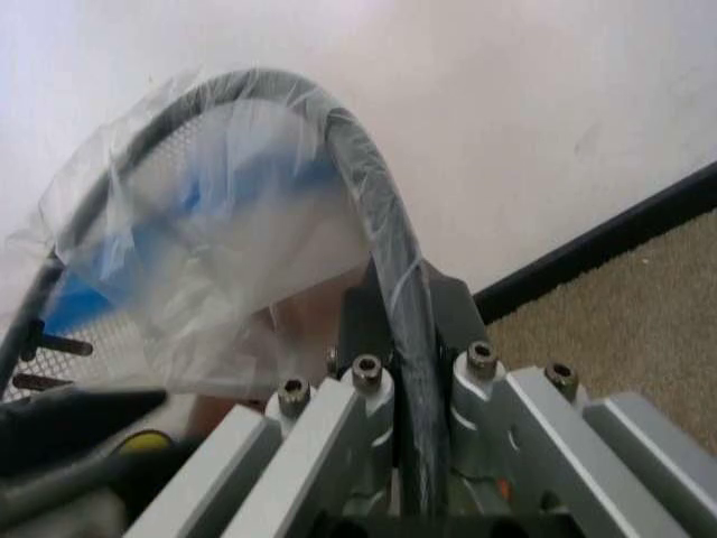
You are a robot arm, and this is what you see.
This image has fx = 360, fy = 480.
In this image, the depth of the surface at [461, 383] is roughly nine centimetres.
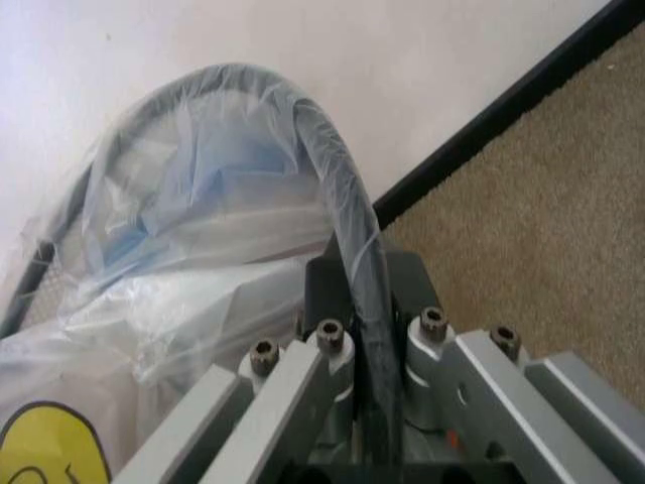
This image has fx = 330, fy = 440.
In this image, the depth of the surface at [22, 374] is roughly fifteen centimetres.
